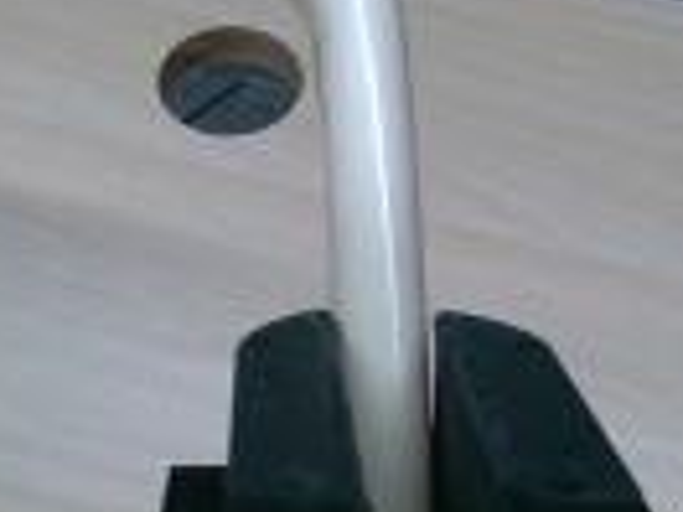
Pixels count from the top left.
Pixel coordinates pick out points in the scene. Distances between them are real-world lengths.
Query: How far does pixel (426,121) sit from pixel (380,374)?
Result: 29.7 centimeters
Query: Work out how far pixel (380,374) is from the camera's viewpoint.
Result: 9.3 centimeters
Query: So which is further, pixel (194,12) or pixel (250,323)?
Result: pixel (194,12)
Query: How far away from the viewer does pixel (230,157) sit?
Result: 37.1 centimeters
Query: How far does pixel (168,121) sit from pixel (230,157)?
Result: 2.6 centimeters
